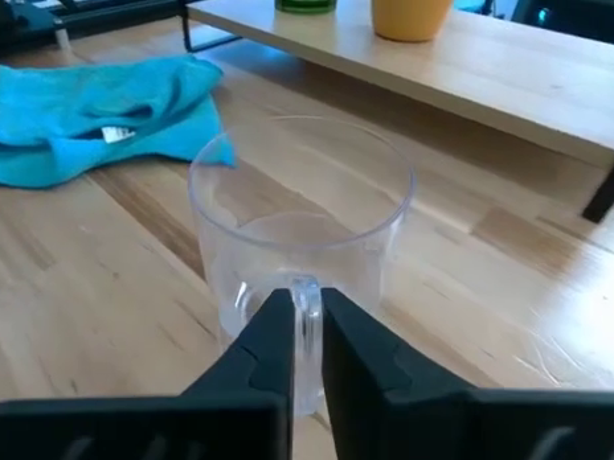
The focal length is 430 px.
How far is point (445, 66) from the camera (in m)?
0.321
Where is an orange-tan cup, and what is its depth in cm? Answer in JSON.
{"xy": [409, 16], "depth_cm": 34.9}
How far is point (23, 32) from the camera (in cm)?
43.9
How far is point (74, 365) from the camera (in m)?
0.180
